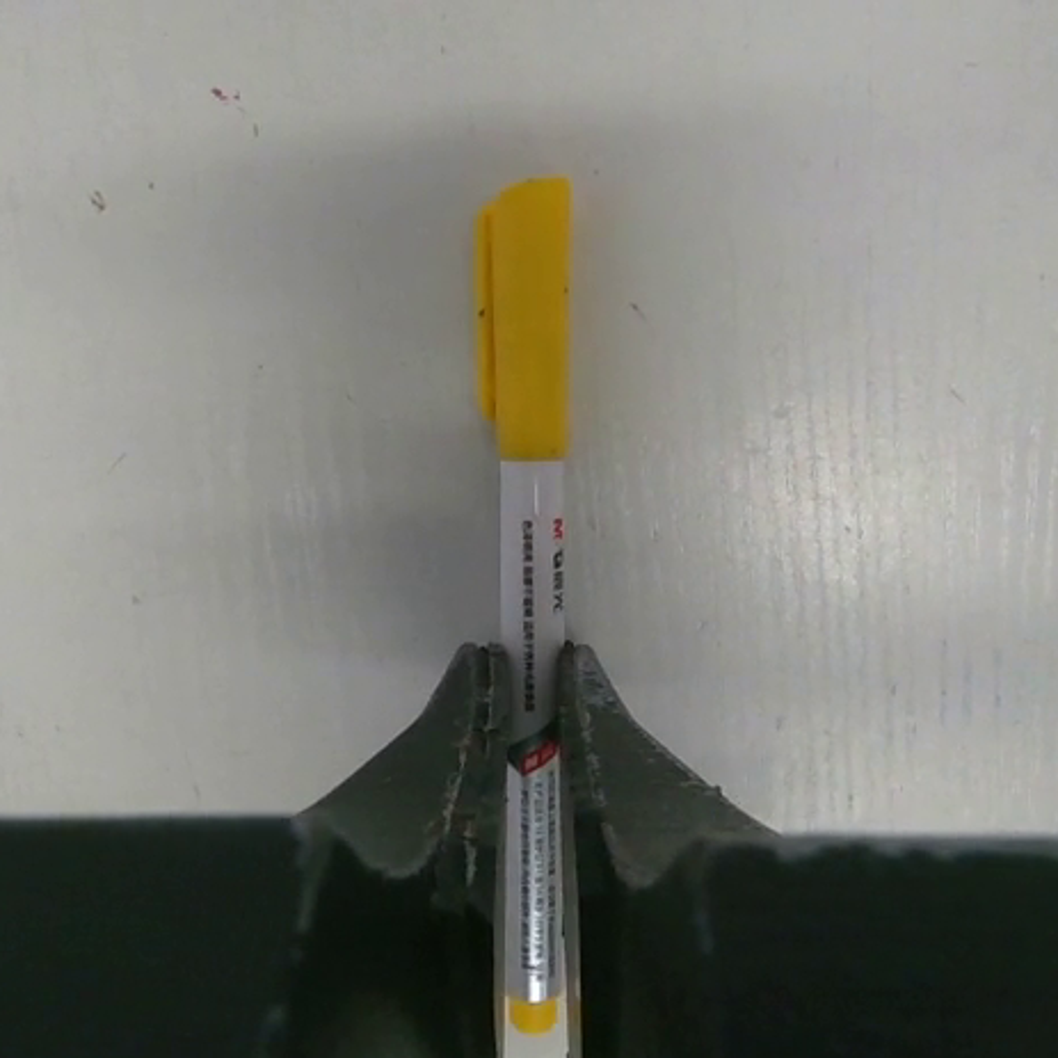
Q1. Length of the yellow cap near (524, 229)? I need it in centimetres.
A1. Along its longest axis, the yellow cap near (524, 229) measures 4.0 cm.

